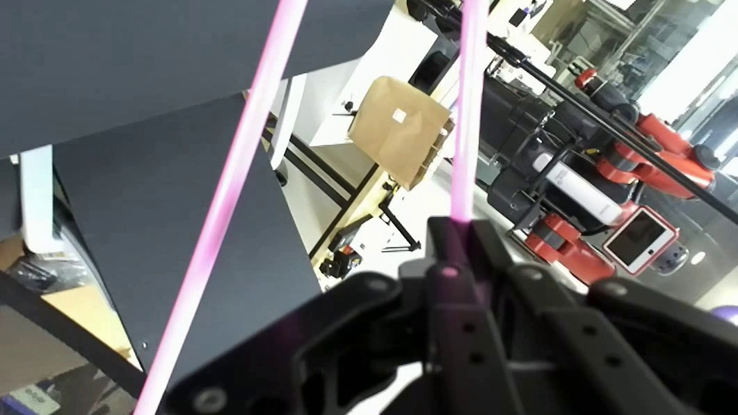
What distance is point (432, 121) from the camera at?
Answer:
It's roughly 1.60 meters from the lens.
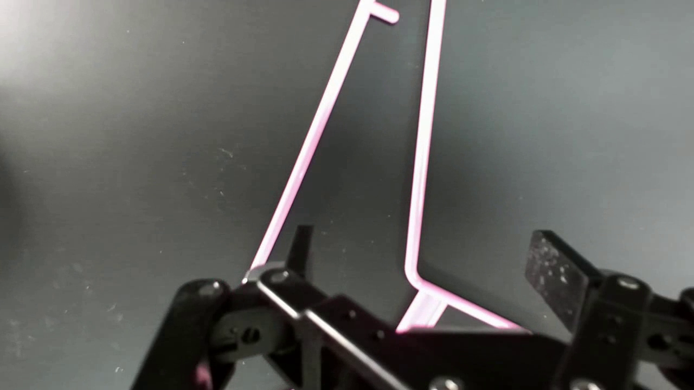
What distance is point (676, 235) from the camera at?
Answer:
It's roughly 0.23 meters from the lens.
